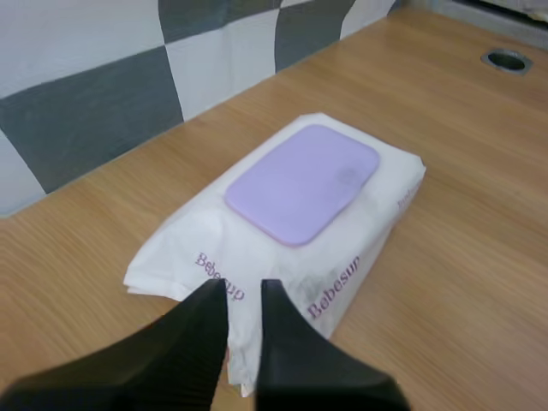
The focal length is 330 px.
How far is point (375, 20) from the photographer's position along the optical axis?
58.2cm

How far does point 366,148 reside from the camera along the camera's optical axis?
0.821ft

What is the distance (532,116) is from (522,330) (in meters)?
0.31

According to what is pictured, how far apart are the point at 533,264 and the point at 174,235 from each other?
29.5 centimetres

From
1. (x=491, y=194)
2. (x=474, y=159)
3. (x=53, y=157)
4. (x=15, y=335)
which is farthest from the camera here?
(x=474, y=159)

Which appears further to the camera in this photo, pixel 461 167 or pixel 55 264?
pixel 461 167

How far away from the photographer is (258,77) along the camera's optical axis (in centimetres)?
43.1

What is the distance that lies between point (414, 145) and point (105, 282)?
334 millimetres

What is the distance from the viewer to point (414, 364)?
226 mm

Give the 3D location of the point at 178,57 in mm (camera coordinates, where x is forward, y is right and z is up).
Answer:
(329, -101, 147)

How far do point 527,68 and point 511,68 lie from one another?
25mm

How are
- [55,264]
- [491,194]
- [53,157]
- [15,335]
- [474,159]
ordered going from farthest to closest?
[474,159] > [491,194] > [53,157] > [55,264] > [15,335]

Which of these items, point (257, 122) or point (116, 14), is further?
point (257, 122)

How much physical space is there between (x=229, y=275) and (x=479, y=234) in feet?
0.77

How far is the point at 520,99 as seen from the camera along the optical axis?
450mm

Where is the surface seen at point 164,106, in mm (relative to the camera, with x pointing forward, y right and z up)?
(347, -120, 103)

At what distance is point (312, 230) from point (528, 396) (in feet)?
0.61

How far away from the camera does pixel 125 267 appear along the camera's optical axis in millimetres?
257

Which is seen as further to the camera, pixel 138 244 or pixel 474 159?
pixel 474 159

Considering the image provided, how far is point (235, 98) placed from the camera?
409mm

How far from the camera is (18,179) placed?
27.1 centimetres

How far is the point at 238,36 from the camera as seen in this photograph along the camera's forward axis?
368mm

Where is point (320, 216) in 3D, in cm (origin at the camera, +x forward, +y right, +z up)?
(20.2, 2.4, -0.7)
